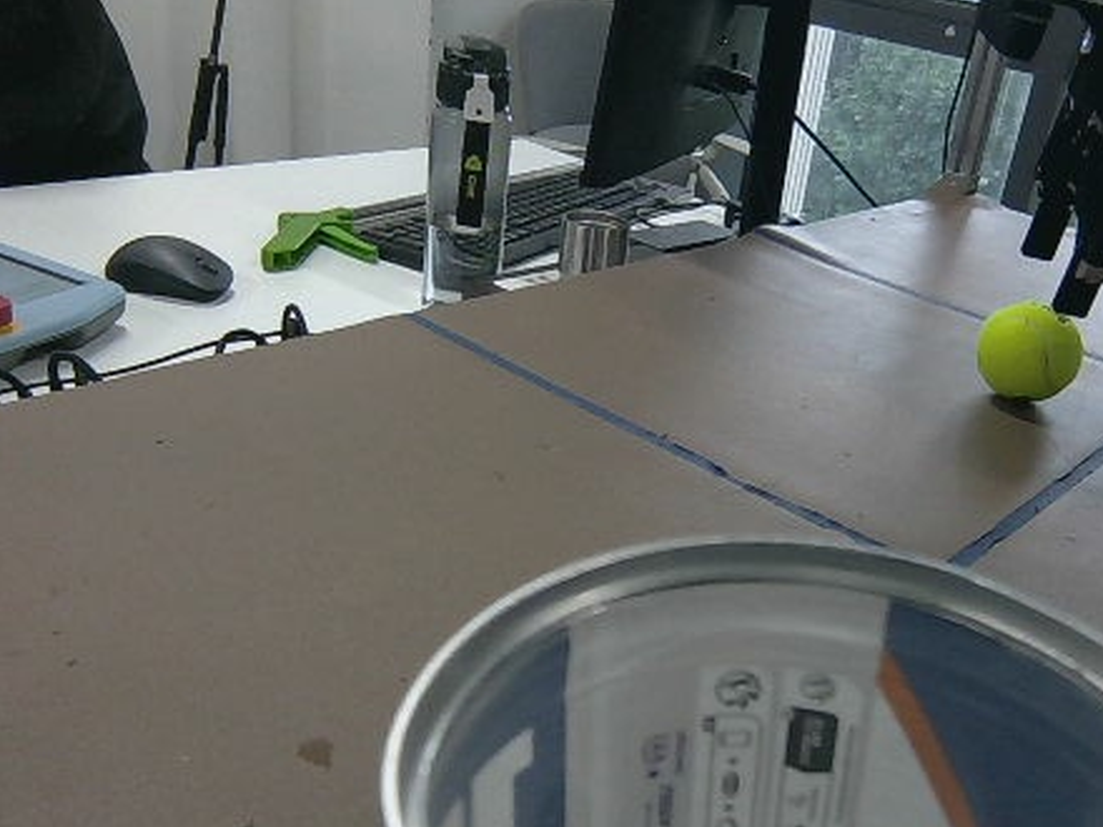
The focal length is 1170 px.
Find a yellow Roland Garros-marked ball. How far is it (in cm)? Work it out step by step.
Location: (1029, 357)
Edges: (978, 350), (1081, 350)
Span in the image = 1081 − 978 = 103 px
Physical span ≈ 6.4 cm
Depth = focal length × physical span / span in the image = 1170 × 6.4 / 103 = 72.7 cm
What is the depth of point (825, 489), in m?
0.626
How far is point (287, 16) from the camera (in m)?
2.422
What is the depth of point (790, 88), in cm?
115.7
